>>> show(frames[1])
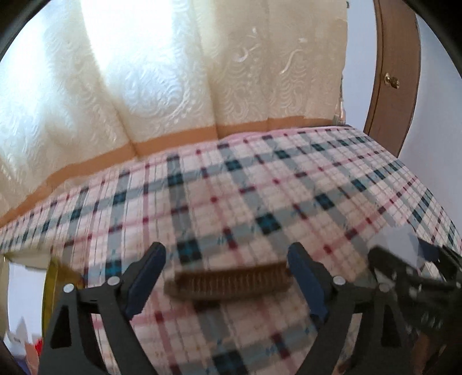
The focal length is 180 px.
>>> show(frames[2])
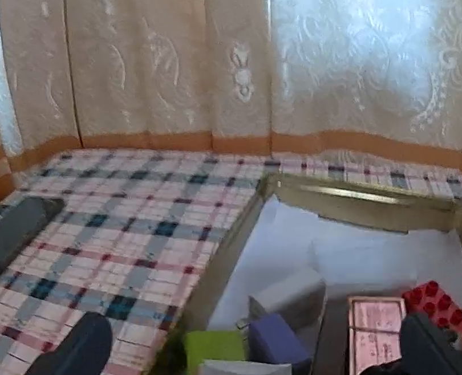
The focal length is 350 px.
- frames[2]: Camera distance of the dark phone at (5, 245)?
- 0.311 m
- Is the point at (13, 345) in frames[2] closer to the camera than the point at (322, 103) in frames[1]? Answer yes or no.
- Yes
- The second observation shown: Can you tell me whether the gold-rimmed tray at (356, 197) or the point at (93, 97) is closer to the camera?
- The gold-rimmed tray at (356, 197)
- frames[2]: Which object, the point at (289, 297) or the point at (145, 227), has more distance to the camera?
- The point at (145, 227)
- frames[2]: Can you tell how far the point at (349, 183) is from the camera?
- 0.311 m
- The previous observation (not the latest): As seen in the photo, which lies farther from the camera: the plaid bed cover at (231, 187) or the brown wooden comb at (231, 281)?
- The plaid bed cover
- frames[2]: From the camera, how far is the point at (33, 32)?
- 0.433 m
